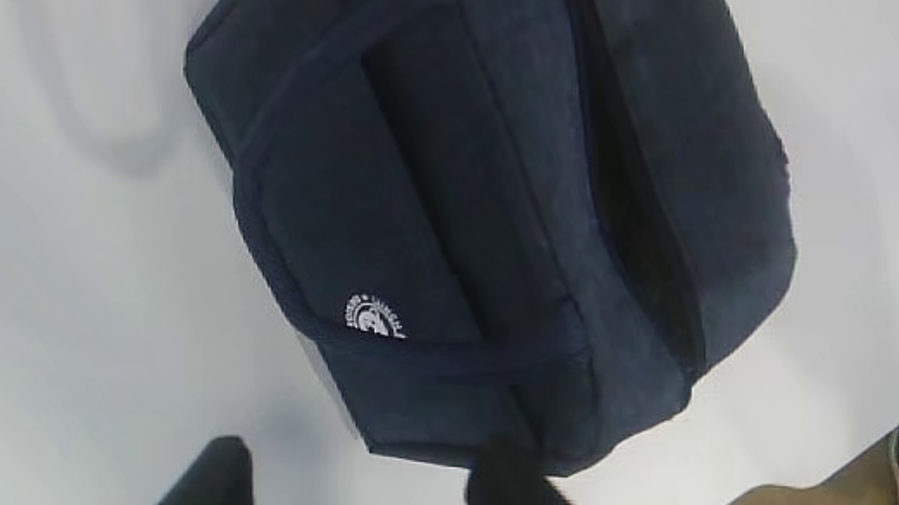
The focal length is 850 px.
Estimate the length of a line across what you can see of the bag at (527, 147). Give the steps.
Actual size ≈ 19.2 cm
Edges: (253, 255), (746, 62)
Size in pixels = √((746 − 253)² + (255 − 62)²) = 529 px
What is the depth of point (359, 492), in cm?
43.7
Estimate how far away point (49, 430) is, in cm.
37.8
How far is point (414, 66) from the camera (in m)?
0.277
